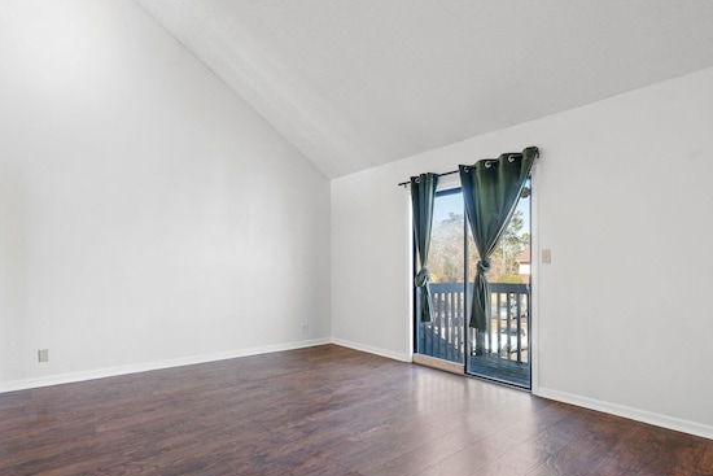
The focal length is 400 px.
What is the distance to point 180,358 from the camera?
442 cm

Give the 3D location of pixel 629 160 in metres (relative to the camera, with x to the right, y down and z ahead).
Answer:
(2.04, -0.58, 3.01)

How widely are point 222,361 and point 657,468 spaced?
4.08m

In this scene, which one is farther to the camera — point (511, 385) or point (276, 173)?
point (276, 173)

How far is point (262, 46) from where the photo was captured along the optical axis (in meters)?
4.05

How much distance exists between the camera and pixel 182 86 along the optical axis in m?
4.63

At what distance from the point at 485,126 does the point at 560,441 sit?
2.74 m

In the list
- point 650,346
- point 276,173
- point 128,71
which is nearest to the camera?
point 650,346

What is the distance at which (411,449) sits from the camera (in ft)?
7.89

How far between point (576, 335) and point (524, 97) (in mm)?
2016

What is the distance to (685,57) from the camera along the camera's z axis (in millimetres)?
2688

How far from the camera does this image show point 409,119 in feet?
13.7

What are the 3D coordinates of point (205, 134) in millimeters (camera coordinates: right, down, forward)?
(-1819, -1243, 4777)

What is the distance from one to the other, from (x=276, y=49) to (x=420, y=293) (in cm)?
305

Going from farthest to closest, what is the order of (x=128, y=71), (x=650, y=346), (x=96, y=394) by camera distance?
(x=128, y=71), (x=96, y=394), (x=650, y=346)

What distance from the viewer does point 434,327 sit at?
466cm

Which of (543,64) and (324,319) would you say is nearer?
(543,64)

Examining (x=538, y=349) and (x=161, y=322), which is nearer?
(x=538, y=349)

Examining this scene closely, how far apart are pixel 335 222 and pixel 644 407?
409cm

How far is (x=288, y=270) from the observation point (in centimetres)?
540

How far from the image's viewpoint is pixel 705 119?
2691mm

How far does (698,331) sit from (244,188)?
459cm

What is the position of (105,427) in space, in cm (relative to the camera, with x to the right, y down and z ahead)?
(-177, 134, 272)
